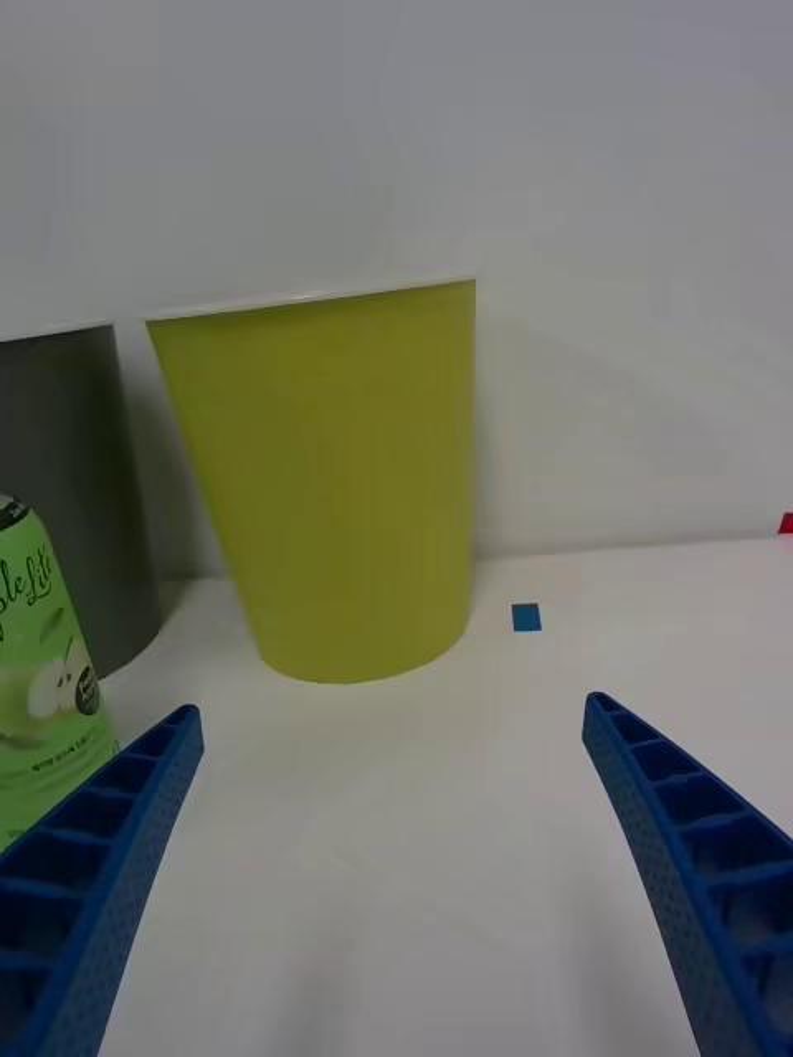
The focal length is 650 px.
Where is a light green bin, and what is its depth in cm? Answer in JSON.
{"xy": [339, 481], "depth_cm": 35.1}
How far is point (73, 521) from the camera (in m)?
0.40
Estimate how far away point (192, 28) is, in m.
0.42
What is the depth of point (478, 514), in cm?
55.0
